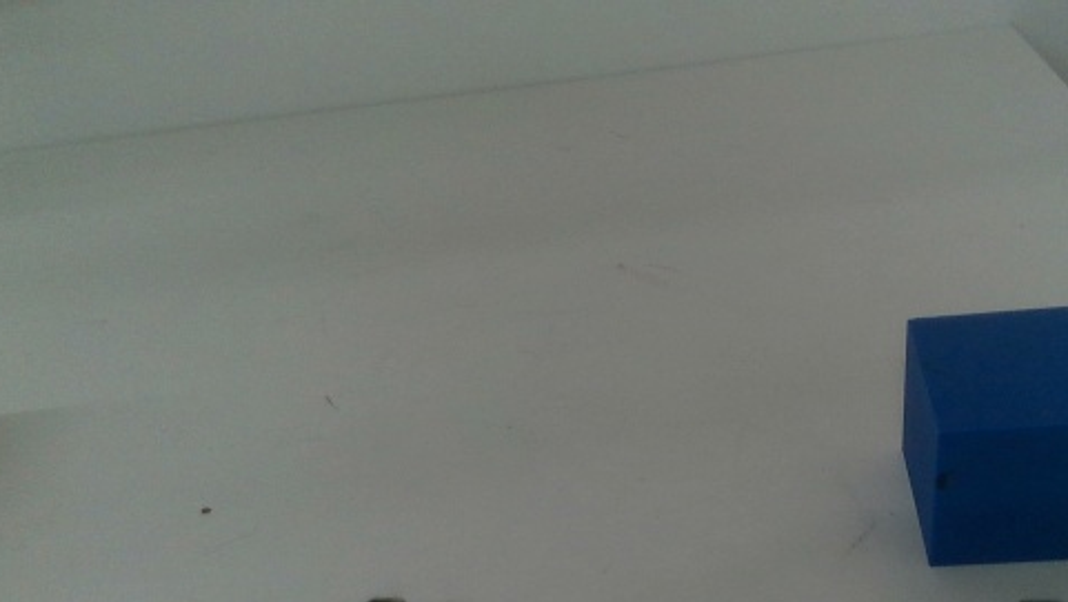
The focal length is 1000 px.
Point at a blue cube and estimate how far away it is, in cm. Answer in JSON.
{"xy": [1022, 425], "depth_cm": 25.1}
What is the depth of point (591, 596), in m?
0.289
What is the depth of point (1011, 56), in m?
0.563
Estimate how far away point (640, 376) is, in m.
0.368
